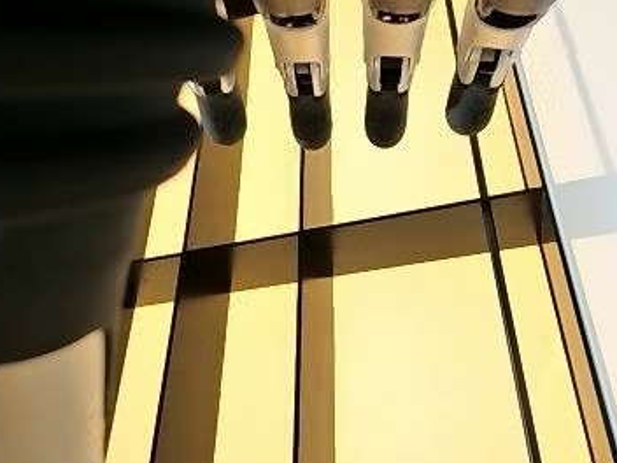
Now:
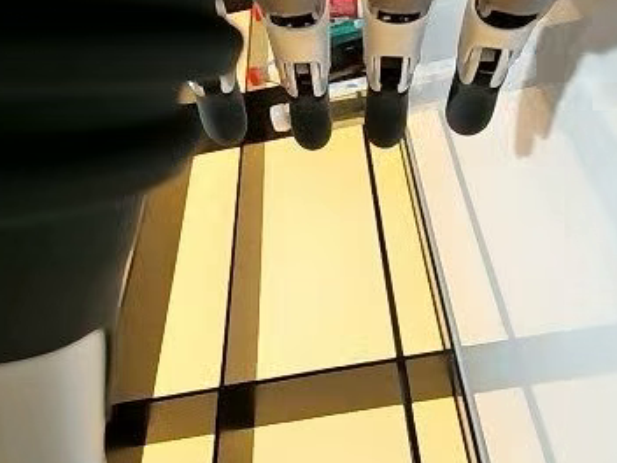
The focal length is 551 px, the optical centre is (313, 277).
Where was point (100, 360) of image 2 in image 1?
on the gripper
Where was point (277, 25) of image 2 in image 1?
on the gripper
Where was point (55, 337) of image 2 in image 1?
on the gripper
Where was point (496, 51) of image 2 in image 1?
on the gripper
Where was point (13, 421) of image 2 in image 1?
on the gripper
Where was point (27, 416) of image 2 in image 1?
on the gripper
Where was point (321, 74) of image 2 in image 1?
on the gripper
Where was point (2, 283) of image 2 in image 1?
on the gripper
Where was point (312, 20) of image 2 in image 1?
on the gripper
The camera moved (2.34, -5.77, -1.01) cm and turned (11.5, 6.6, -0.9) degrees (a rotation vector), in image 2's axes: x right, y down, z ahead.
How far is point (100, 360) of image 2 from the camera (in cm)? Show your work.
Same point in image 1: it moves with the camera, so can't triangulate
Depth by eye: about 7.5 cm
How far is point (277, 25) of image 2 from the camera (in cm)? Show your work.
Same point in image 1: it moves with the camera, so can't triangulate
Depth by eye: about 14.1 cm
